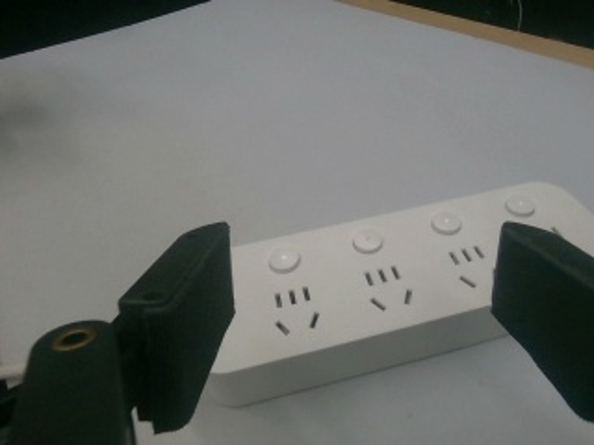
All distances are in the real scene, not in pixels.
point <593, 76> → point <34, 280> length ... 48.5 centimeters.
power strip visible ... 1.
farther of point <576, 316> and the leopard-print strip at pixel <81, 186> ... No leopard-print strip visible.
